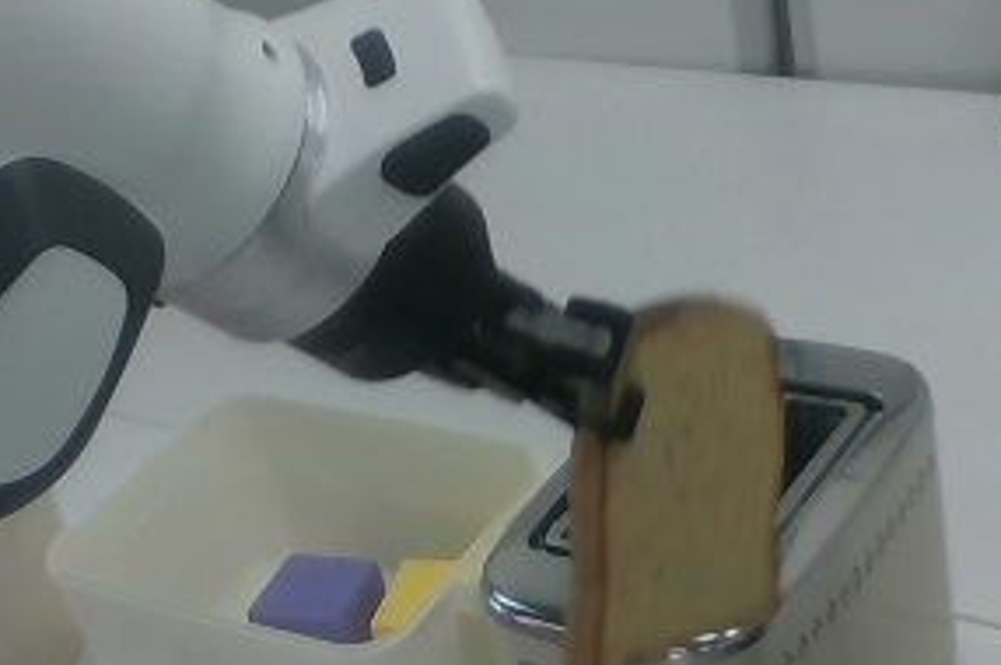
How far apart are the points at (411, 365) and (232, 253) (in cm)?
9.7
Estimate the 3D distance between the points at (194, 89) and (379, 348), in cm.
12.9
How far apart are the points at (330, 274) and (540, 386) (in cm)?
13.2
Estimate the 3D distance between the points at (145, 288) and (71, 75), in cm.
6.4
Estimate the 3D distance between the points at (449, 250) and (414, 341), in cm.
3.1
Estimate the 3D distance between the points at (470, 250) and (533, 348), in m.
0.046
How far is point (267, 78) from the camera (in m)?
0.604
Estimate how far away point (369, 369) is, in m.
0.689
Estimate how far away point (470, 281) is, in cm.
68.0
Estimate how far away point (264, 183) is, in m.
0.604
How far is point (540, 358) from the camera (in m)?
0.742
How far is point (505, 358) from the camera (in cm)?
72.0
